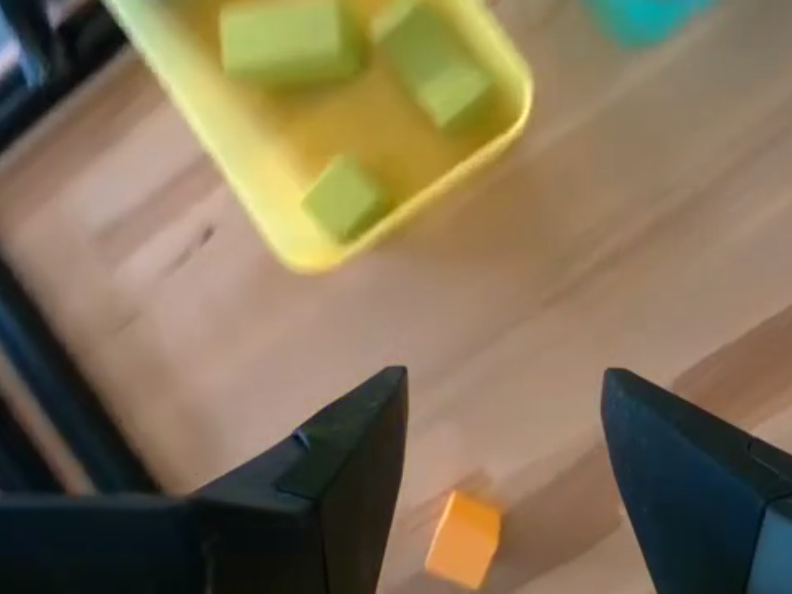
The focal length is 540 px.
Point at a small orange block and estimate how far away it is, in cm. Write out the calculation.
Pixel: (464, 546)
Edges: (438, 530), (493, 552)
Size in pixels = √((493 - 438)² + (552 - 530)²) = 59 px
Physical size ≈ 2.9 cm
Depth = focal length × physical size / size in pixels = 540 × 2.9 / 59 = 26.5 cm
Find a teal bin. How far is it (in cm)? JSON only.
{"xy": [639, 27], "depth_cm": 23.2}
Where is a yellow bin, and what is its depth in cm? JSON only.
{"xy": [273, 134], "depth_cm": 28.8}
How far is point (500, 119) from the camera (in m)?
0.268
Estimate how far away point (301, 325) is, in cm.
29.0
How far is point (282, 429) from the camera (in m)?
0.296
